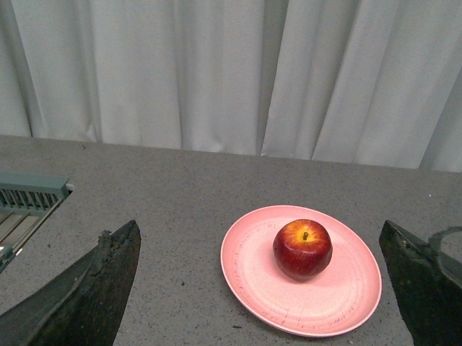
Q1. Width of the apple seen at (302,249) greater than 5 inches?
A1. no

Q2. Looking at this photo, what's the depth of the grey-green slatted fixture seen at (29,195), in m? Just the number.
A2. 0.597

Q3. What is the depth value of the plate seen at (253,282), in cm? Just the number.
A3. 40.5

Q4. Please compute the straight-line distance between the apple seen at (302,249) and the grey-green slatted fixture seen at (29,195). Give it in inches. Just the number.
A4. 22.2

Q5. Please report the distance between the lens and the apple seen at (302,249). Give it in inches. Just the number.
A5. 14.7

